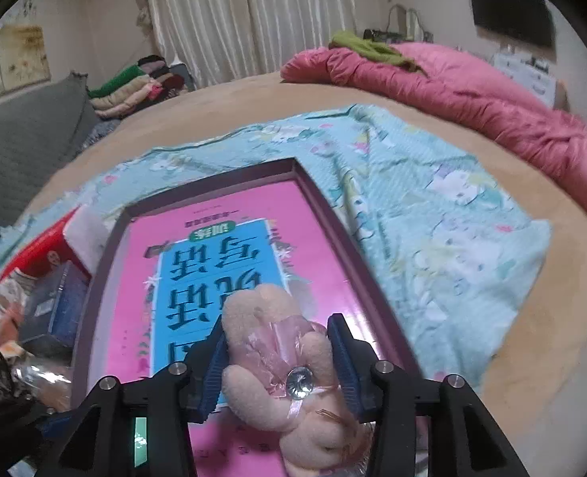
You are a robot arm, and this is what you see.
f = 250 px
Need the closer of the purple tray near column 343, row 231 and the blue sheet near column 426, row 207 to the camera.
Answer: purple tray
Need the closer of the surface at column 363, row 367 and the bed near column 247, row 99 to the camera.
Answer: surface at column 363, row 367
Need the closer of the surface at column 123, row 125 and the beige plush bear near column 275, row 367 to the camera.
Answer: beige plush bear near column 275, row 367
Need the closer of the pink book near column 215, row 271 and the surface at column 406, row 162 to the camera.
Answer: pink book near column 215, row 271
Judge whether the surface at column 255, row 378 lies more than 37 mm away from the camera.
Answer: yep
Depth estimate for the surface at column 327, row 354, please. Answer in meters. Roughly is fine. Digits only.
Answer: 0.10
